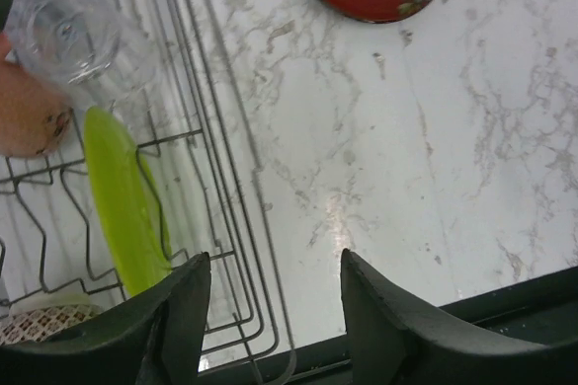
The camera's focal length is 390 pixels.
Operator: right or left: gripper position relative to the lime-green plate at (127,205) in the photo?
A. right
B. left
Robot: A
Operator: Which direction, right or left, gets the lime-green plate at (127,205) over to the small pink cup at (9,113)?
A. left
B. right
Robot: A
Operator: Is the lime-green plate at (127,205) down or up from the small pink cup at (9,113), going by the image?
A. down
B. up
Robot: A
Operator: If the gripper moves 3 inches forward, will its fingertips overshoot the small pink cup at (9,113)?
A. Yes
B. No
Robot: B
